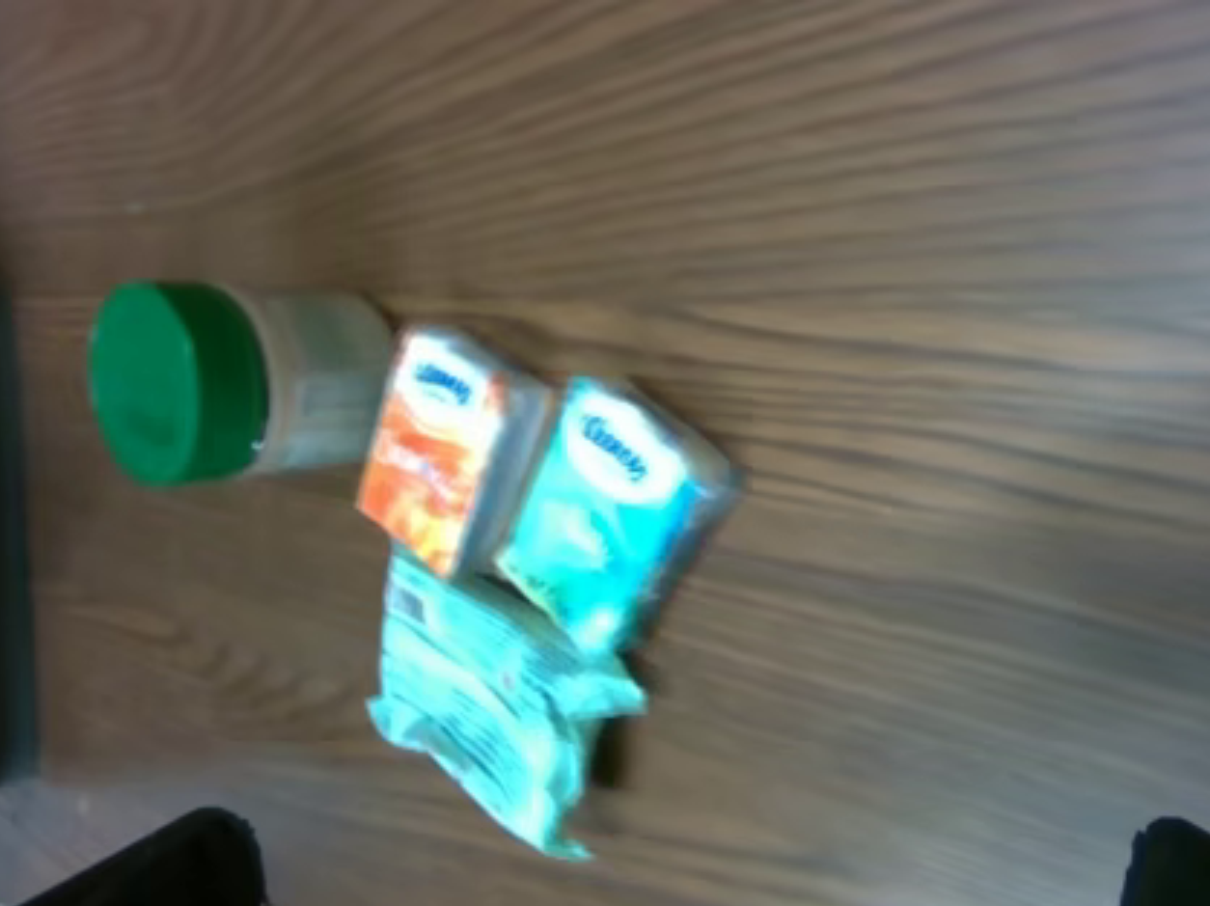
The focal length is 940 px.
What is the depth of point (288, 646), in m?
0.428
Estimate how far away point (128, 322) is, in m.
0.302
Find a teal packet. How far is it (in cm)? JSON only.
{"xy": [496, 699], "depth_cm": 31.3}
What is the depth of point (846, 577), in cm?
27.1
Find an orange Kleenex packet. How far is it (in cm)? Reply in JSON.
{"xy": [464, 406], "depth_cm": 30.5}
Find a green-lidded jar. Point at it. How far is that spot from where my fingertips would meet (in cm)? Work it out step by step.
Where the fingertips would meet: at (696, 862), depth ~ 9.5 cm
Green-lidded jar: at (233, 374), depth ~ 29.5 cm
Ahead = object depth - fingertip depth = 29.5 - 9.5 = 20.0 cm
Right of the fingertips ~ -14.6 cm
Down from the fingertips ~ -8.0 cm
Distance = sqrt(ahead**2 + right**2 + down**2) = sqrt(20.0**2 + (-14.6)**2 + (-8.0)**2) = 26.0 cm
